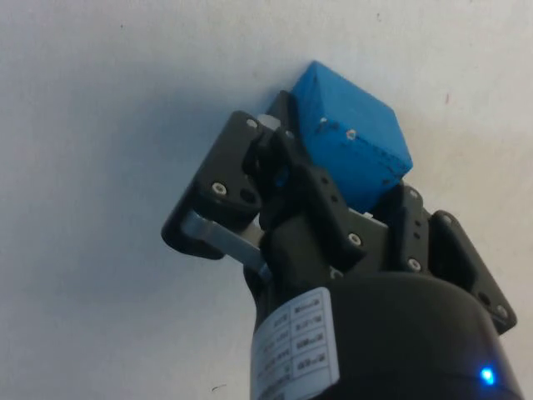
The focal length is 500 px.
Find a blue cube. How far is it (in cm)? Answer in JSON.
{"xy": [352, 137], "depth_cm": 20.8}
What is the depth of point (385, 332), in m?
0.108
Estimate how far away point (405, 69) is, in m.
0.245
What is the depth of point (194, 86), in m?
0.249
